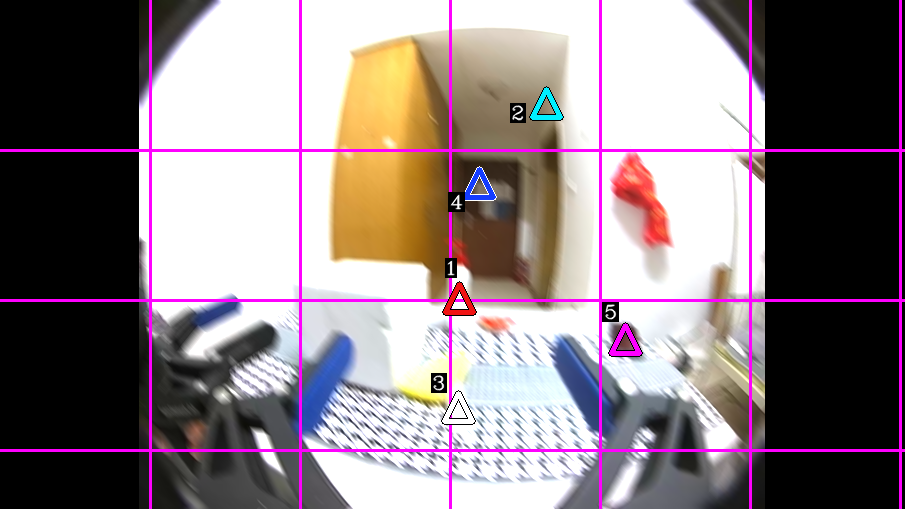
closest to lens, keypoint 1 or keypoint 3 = keypoint 3
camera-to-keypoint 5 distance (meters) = 0.4
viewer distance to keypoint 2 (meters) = 2.2
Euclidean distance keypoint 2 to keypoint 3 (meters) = 3.1
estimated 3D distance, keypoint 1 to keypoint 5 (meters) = 0.4
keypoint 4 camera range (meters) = 3.9
